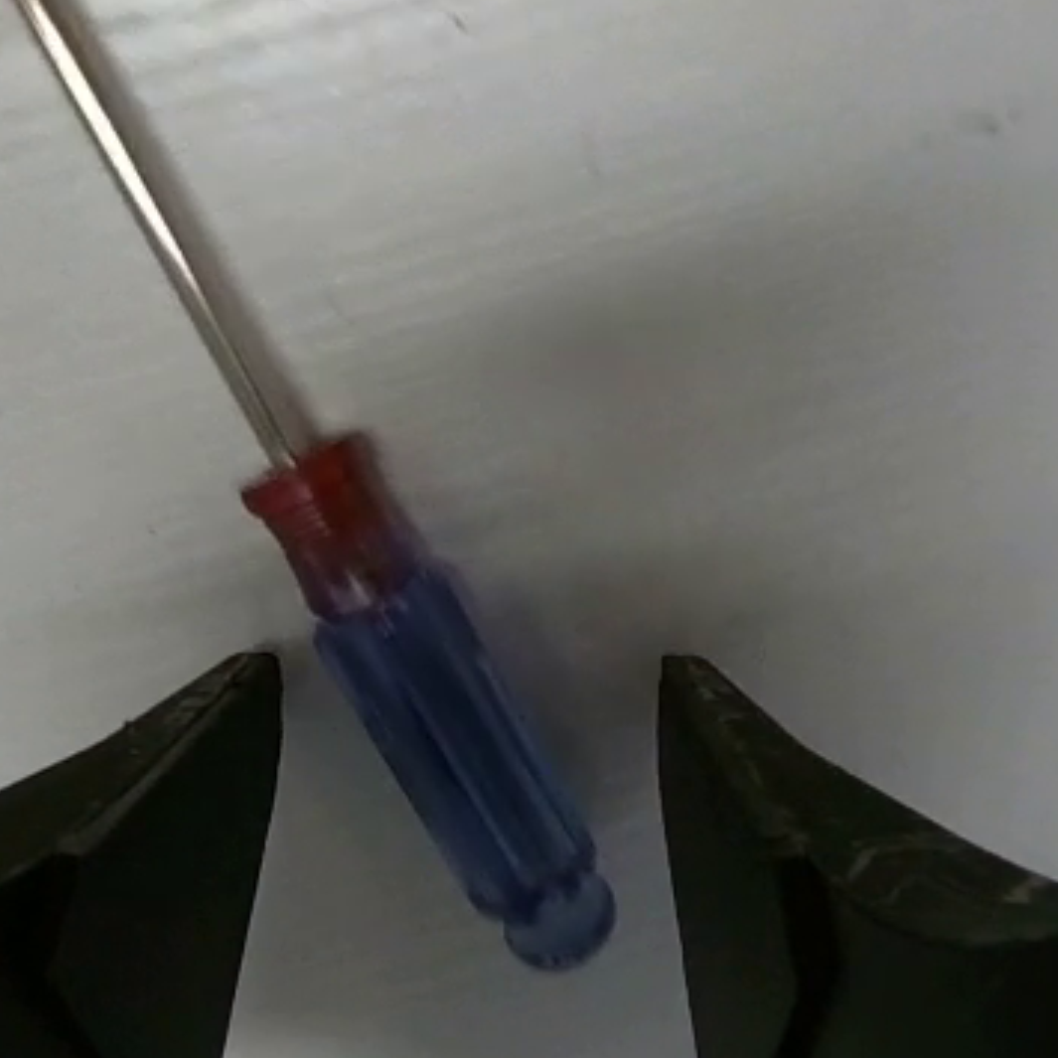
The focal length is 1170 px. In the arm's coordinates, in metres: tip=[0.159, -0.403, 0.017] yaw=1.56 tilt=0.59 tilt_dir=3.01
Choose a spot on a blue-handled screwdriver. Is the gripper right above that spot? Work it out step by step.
Blue-handled screwdriver: at (445, 761)
Spot straight below the gripper: (462, 679)
Gap right in the image: about -0.003 m
Gap up in the image: about -0.007 m
Image right, in the arm's axes = (cos(yaw), sin(yaw)) = (cos(1.56), sin(1.56)) = (0.011, 1.000)
Image up, in the arm's axes = (-sin(yaw), cos(yaw)) = (-1.000, 0.011)
Move = gap right * image right + gap up * image up = -0.003 * (0.011, 1.000) + (-0.007) * (-1.000, 0.011) = (0.007, -0.003) m
Goal = tip + move = (0.159, -0.403) + (0.007, -0.003) = (0.166, -0.406) m
Distance to move = sqrt(0.007^2 + (-0.003)^2) = 0.008 m
Lined up (within 0.02 m)? 0.008 < 0.02, so yes
